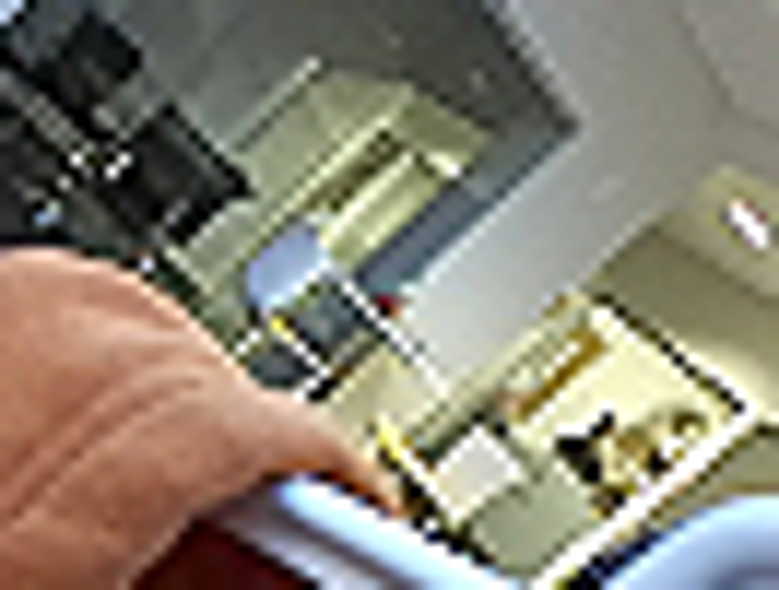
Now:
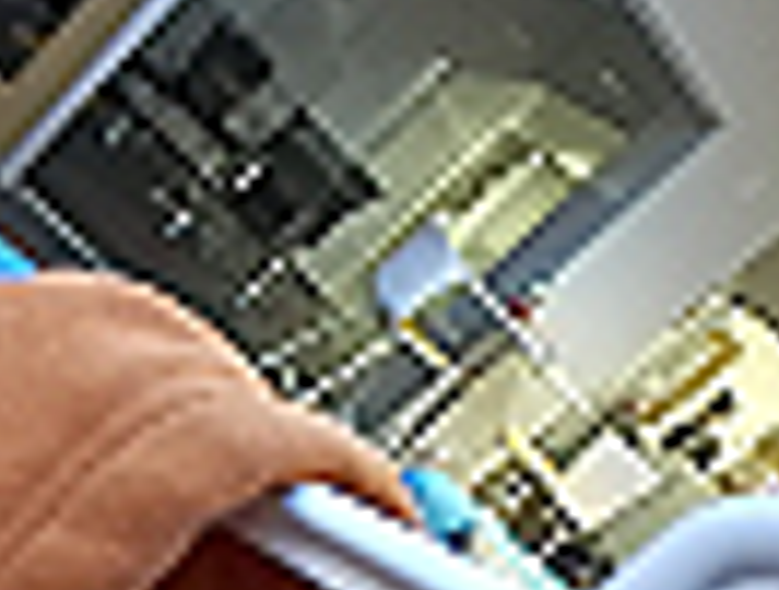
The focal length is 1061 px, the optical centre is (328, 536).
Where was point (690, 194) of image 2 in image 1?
[551, 195]
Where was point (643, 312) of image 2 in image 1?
[509, 310]
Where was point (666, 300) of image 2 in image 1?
[529, 299]
